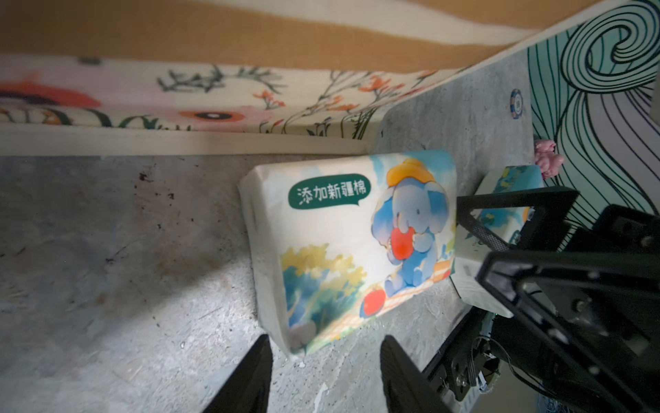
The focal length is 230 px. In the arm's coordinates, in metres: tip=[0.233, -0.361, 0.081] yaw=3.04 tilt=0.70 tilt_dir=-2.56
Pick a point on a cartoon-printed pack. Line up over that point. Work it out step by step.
Cartoon-printed pack: pixel (351, 222)
Going straight down, the gripper lands at: (306, 323)
Offset right in the picture: about 0.025 m
Offset up in the picture: about 0.043 m
Picture right, in the arm's axes = (cos(yaw), sin(yaw)) = (cos(3.04), sin(3.04)) = (-0.995, 0.101)
Picture up, in the arm's axes = (-sin(yaw), cos(yaw)) = (-0.101, -0.995)
Move = offset right * picture right + offset up * picture up = 0.025 * (-0.995, 0.101) + 0.043 * (-0.101, -0.995) = (-0.029, -0.040) m
Target = tip + move = (0.233, -0.361) + (-0.029, -0.040) = (0.204, -0.401) m
Length of the move = sqrt((-0.029)^2 + (-0.040)^2) = 0.049 m
Lined up already (within 0.02 m)? 0.049 >= 0.02, so no
